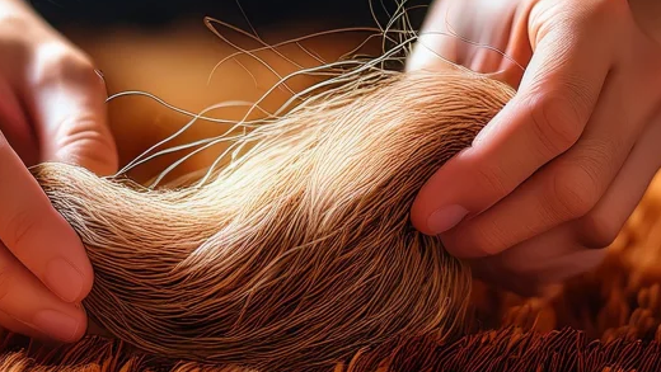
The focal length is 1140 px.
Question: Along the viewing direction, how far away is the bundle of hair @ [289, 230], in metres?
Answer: 0.349

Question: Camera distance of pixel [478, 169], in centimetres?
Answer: 35.5

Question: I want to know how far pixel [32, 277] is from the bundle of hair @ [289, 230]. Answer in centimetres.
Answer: 7.9

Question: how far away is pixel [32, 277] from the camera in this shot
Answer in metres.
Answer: 0.347

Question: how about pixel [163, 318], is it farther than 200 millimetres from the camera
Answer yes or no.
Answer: yes

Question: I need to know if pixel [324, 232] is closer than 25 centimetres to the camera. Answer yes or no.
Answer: no

